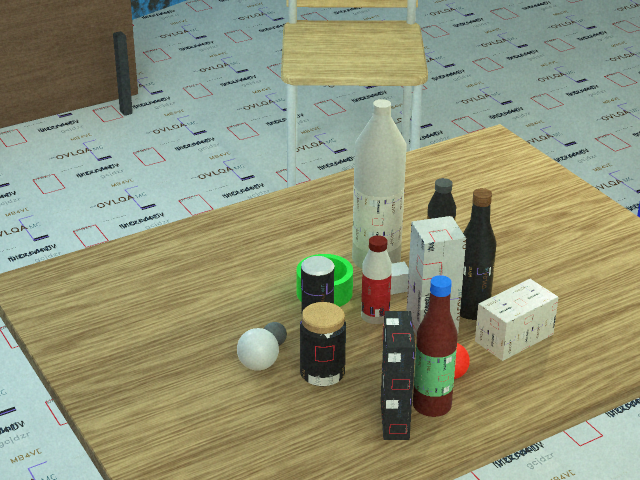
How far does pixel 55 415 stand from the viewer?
3.169 meters

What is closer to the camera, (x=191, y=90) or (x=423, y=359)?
(x=423, y=359)

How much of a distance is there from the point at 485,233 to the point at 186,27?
3.317 meters

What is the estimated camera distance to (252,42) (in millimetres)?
5025

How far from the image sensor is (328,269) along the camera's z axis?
2009 millimetres

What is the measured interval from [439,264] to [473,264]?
0.295ft

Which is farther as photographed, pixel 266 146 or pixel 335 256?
pixel 266 146

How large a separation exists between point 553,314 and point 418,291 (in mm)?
227

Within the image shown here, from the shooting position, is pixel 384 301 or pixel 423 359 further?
pixel 384 301

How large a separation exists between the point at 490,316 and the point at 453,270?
95 millimetres

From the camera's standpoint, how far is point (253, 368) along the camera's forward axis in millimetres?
1983

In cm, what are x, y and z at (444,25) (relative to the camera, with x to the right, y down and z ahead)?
(51.0, -87.9, 517.5)

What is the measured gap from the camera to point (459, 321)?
2118mm

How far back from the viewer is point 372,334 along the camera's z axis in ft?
6.847

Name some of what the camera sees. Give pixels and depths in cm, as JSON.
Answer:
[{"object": "bottle", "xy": [435, 353], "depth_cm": 185.1}]

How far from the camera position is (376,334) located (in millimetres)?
2087

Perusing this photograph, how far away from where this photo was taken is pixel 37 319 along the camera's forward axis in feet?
6.939

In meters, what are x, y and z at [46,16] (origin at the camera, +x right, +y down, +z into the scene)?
(-0.930, -0.760, 4.298)
